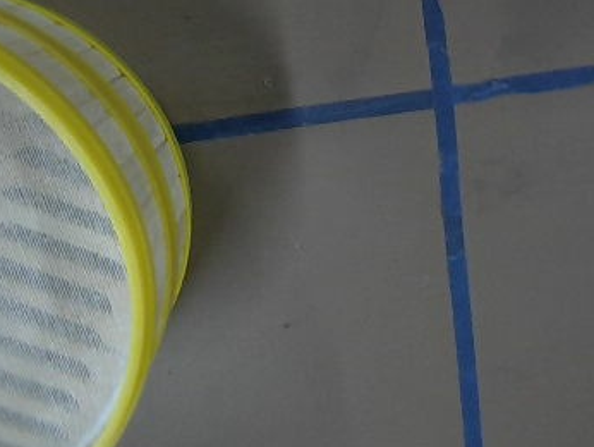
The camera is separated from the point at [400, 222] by 40.8 centimeters.
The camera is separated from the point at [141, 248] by 29.0 centimeters.
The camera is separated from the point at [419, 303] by 42.0 centimeters.
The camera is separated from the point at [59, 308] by 32.9 centimeters.
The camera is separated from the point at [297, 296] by 41.9 centimeters.
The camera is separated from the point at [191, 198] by 40.4 centimeters.
